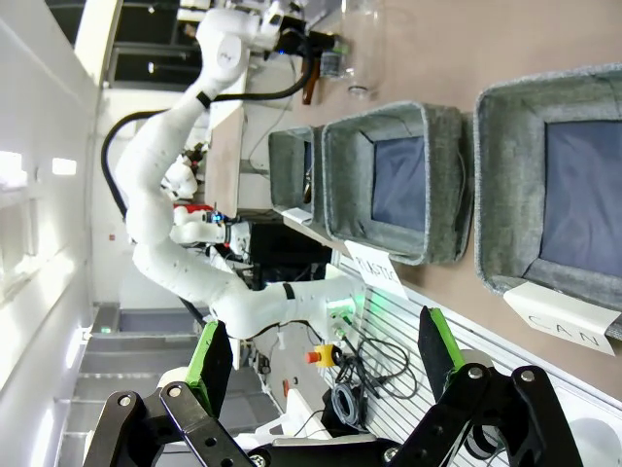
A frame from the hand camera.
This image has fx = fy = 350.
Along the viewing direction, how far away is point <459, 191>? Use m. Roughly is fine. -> 0.46 m
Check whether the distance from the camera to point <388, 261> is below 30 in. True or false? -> True
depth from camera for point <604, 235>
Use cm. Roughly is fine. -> 28 cm
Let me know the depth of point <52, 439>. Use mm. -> 2102 mm
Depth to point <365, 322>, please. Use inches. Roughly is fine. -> 38 in
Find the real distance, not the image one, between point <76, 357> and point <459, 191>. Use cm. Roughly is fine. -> 445 cm
